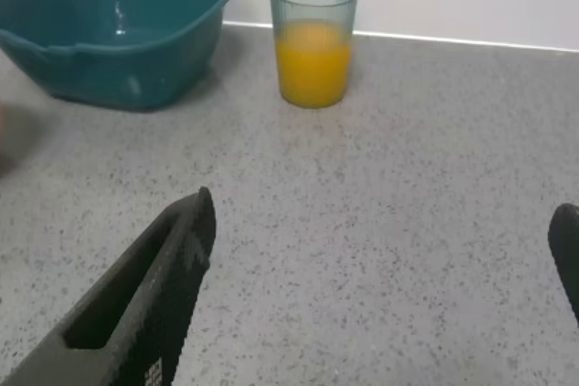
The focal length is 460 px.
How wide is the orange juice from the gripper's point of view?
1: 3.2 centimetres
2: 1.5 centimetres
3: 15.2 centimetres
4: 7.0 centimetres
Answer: 4
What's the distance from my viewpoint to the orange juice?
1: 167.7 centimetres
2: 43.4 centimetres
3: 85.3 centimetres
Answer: 2
